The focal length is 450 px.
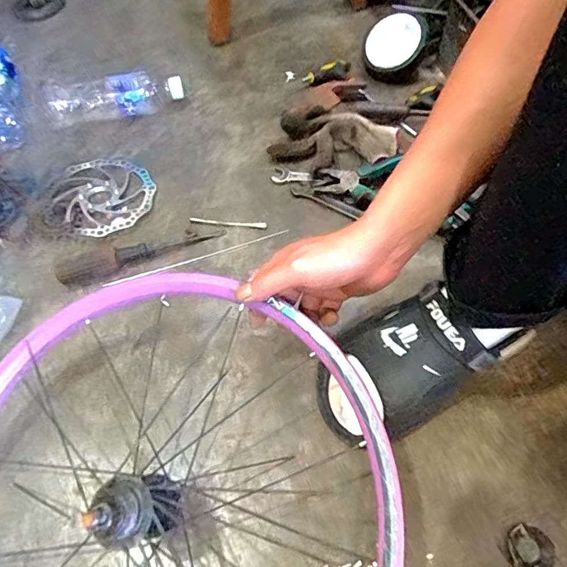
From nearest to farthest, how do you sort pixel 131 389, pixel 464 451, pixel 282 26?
1. pixel 464 451
2. pixel 131 389
3. pixel 282 26

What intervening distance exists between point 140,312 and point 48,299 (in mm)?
120

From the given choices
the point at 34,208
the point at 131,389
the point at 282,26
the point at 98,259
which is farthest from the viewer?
the point at 282,26

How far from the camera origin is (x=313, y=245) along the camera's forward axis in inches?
15.25

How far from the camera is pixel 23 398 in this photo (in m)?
0.477

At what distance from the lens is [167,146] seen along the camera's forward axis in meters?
0.700

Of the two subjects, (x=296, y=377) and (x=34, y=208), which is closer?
(x=296, y=377)

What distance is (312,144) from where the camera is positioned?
66.1 cm

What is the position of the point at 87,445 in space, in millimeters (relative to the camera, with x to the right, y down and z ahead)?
(-204, 169, 467)

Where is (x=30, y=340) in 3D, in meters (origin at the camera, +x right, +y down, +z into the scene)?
(-0.246, 0.055, 0.435)

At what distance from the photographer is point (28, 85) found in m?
0.749

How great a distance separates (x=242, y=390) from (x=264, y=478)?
9.4 centimetres

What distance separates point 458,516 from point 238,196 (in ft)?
1.547

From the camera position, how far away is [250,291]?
15.96 inches

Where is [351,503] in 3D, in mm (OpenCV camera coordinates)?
(64, 210, 425)

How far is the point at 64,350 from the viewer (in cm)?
51.5

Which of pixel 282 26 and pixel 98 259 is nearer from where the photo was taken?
pixel 98 259

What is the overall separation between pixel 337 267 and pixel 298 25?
685mm

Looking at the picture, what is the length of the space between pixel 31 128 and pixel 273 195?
40.6 centimetres

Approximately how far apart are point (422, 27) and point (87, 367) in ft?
2.333

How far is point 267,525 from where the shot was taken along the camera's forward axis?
16.58 inches

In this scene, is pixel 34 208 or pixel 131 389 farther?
pixel 34 208

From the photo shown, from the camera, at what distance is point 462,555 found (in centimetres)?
40.0
